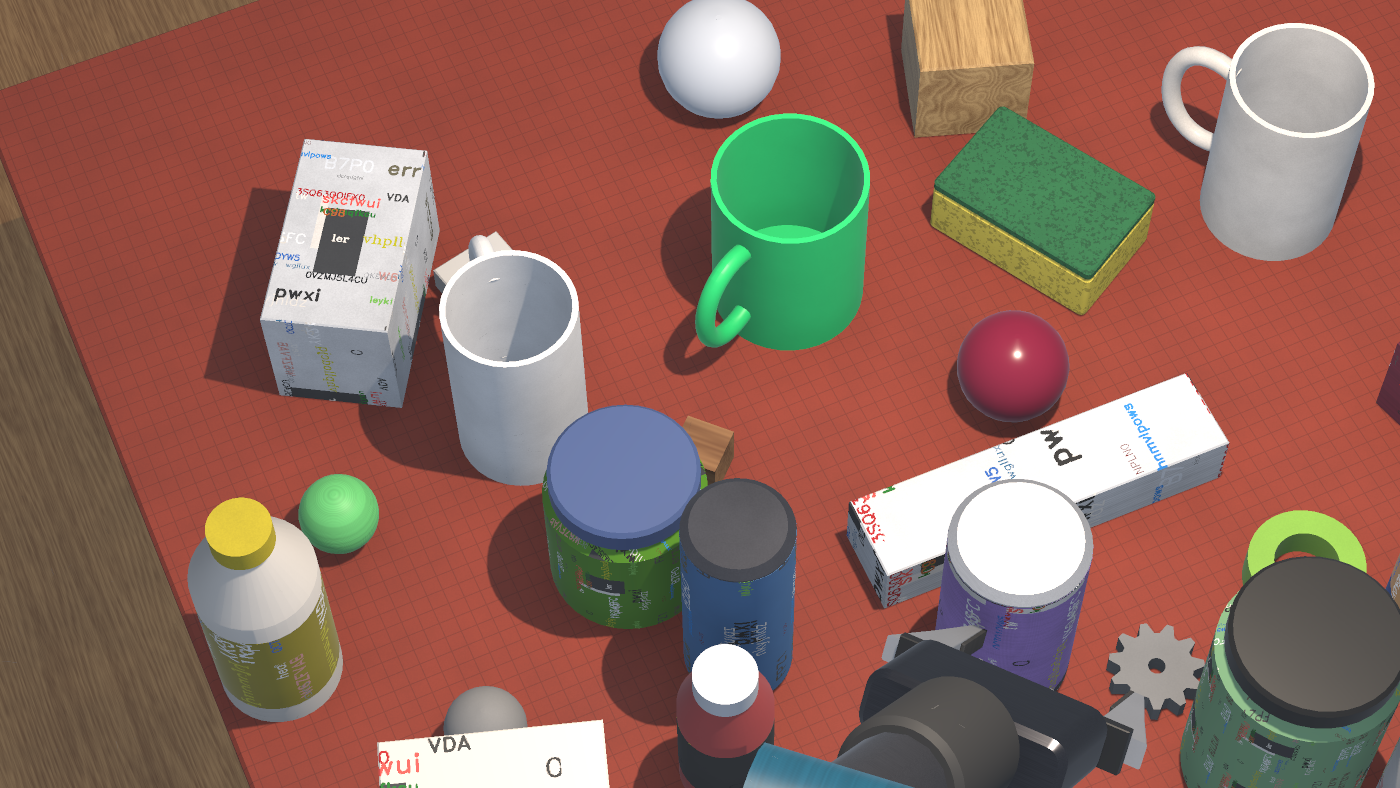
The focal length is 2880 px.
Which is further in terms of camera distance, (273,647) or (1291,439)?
(1291,439)

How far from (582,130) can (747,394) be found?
0.627 feet

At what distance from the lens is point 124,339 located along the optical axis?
1.507m

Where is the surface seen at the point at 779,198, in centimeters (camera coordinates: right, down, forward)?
(4.2, -10.3, 151.3)

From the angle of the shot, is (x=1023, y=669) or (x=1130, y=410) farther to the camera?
(x=1130, y=410)

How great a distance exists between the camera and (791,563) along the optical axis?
1301 mm

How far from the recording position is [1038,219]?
1490 mm

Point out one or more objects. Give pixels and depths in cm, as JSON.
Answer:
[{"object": "box", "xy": [351, 273], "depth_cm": 143.8}, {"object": "block", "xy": [965, 63], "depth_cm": 151.8}]

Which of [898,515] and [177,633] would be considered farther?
[177,633]

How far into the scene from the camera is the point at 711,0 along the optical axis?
1539mm

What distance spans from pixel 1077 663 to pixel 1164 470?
105 millimetres

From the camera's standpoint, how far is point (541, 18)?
1.614m

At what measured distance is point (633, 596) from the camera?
138.0 centimetres

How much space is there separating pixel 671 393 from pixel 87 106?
37.3 cm

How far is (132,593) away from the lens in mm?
2208

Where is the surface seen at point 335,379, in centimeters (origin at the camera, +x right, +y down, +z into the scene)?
(-18.6, -0.7, 146.6)

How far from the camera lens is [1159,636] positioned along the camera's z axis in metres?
1.397

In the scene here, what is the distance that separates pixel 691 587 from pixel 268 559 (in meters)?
0.191
